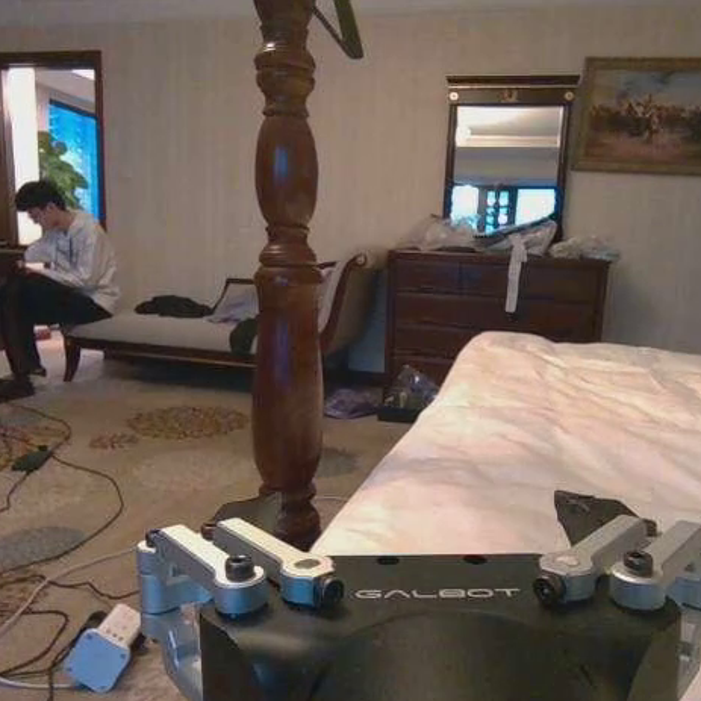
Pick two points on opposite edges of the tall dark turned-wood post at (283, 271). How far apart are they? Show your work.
Real size ≈ 7.7 cm
Edge pixels: (258, 271), (318, 271)
Apparent size = 318 - 258 = 60 px
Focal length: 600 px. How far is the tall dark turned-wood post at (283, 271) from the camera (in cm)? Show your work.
Depth = focal length · real size / apparent size = 600 · 7.7 / 60 = 77.0 cm
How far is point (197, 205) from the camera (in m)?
3.993
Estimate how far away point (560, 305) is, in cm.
314.3
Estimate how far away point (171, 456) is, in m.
2.440
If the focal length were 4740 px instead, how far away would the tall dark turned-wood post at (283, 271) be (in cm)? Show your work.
Depth = focal length · real size / apparent size = 4740 · 7.7 / 60 = 608.3 cm
